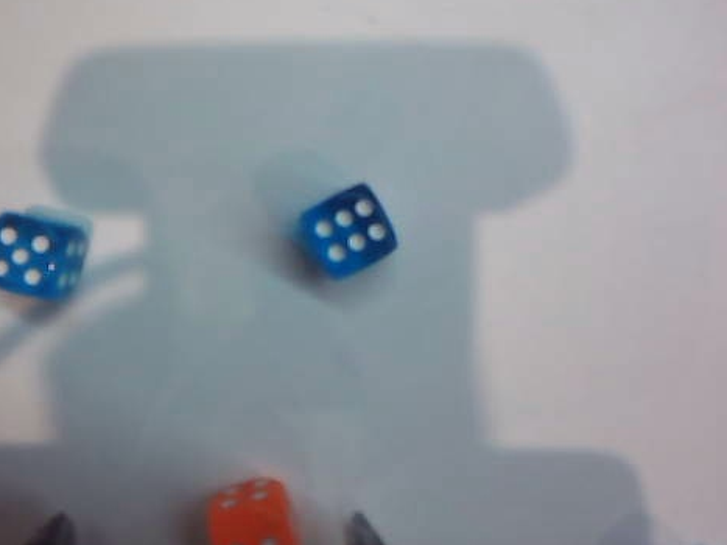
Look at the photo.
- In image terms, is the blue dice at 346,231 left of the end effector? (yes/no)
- no
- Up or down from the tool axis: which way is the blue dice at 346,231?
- Shift up.
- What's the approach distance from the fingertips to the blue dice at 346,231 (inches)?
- About 1.1 in along the axis.
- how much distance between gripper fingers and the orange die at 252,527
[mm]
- Roughly 11 mm.
